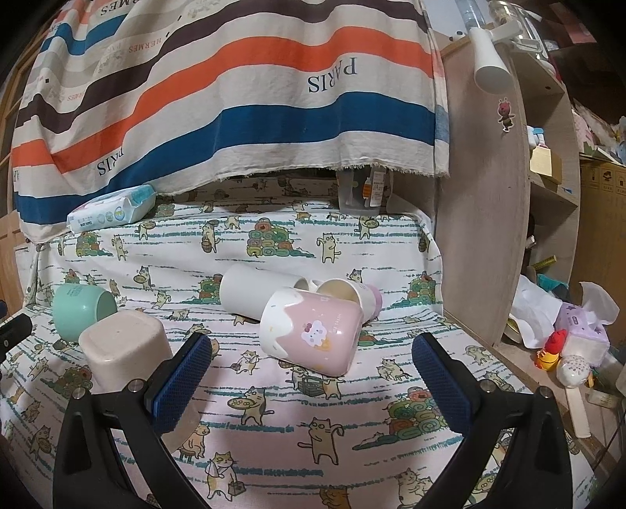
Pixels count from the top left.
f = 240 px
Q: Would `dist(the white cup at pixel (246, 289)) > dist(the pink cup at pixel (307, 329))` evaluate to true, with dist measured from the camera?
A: Yes.
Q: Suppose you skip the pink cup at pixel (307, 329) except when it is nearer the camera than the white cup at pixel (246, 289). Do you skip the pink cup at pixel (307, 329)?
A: No.
